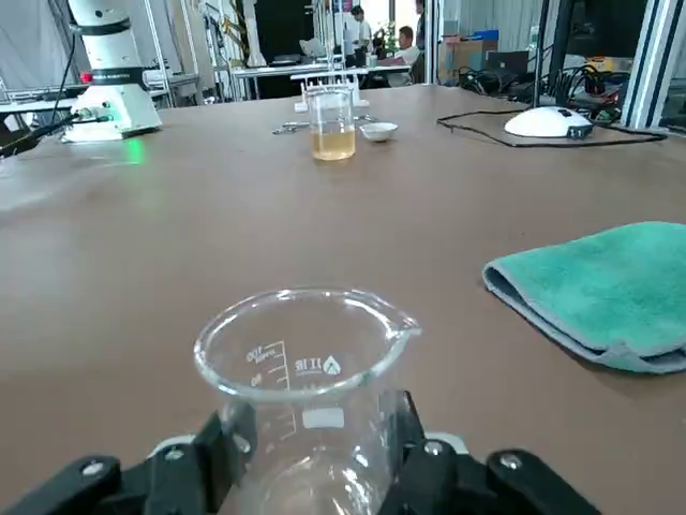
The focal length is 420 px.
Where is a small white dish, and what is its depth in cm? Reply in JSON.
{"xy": [376, 130], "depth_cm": 75.1}
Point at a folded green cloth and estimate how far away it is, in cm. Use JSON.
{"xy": [600, 284], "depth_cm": 24.9}
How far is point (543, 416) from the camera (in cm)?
18.3
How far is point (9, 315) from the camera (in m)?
0.289
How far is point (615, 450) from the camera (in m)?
0.166
